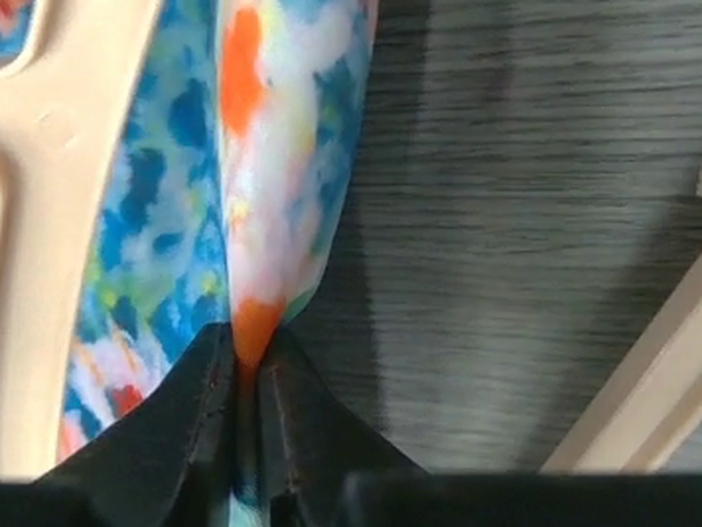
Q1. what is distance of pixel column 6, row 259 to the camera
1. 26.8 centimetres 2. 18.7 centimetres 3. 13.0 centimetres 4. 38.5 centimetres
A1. 3

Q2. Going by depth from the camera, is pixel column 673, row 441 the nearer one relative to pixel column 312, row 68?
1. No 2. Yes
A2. 1

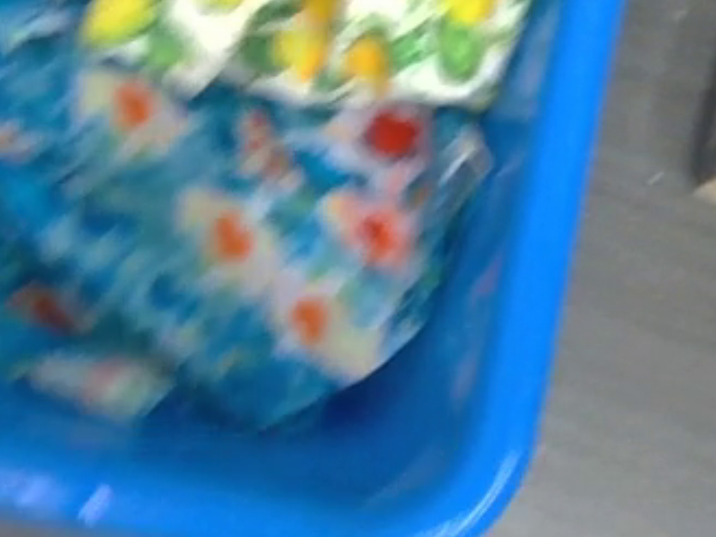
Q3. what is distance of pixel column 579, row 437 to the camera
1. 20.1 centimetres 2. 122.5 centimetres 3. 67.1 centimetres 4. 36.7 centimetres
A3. 4

